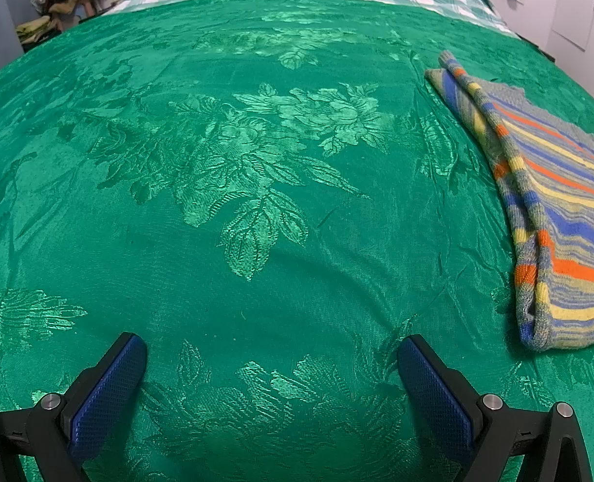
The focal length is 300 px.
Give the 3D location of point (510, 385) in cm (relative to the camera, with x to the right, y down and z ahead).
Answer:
(10.2, 6.6, 10.2)

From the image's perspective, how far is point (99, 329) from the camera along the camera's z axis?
101 mm

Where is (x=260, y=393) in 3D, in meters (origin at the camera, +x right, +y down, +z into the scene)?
(-0.012, 0.055, 0.097)

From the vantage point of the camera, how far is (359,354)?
107 mm

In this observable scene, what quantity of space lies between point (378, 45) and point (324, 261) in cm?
25.8

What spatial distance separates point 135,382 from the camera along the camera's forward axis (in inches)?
3.42

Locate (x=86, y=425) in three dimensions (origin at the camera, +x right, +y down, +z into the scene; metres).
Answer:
(-0.056, 0.050, 0.054)

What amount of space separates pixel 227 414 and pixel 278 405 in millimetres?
19

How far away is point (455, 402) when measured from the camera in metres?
0.066

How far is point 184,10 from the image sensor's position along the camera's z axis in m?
0.318

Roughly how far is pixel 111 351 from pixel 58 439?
0.044m

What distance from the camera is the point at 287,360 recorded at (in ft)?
0.340

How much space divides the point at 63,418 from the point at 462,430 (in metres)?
0.107

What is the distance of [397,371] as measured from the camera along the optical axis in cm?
10.4

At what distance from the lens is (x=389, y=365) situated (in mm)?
105

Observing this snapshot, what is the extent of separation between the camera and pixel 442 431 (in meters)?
0.068
